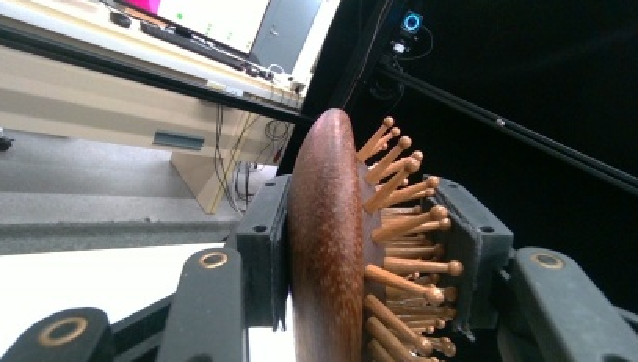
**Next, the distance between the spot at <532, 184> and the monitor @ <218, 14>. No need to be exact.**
149 cm

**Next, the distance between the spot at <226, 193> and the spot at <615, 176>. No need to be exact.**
161 cm

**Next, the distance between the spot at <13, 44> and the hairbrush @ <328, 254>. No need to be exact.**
103 cm

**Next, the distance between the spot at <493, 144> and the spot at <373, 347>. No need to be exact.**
124 cm

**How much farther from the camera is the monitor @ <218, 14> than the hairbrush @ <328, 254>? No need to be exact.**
153 cm

